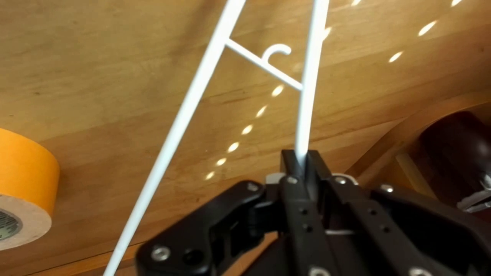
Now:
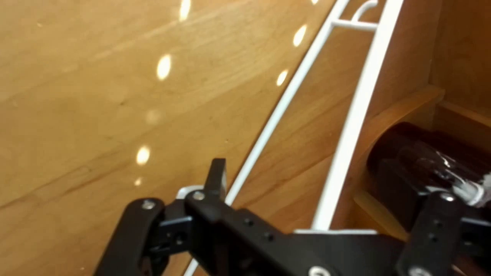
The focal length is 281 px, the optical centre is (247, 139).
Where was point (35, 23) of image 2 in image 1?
out of view
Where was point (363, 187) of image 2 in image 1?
[407, 150]
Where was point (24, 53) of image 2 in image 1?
[250, 12]
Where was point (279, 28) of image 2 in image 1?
[415, 21]
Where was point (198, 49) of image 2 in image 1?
[351, 26]
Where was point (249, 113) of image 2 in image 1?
[358, 77]
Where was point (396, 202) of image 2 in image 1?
on the gripper
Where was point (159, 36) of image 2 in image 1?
[332, 14]
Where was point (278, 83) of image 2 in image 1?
[390, 60]
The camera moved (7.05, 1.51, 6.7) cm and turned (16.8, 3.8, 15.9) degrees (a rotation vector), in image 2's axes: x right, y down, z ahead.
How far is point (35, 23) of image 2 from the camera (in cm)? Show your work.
Same point in image 1: out of view, so can't triangulate
Depth by eye: about 11.5 cm
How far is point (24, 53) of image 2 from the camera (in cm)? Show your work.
Same point in image 1: (250, 12)
Lens distortion: small
With the camera's turn undone = (250, 12) rotated by (-16.8, -3.8, -15.9) degrees = (211, 107)
Parallax in x = 211 - 24 = 187 px
Pixels from centre = 211 - 247 = -36 px
Depth = (focal length * move right - pixels from centre * move ahead) / parallax = (281 * 7.05 - (-36) * 6.7) / 187 = (1981.05 - (-241.2)) / 187 = 2222.25 / 187 = 11.9 cm
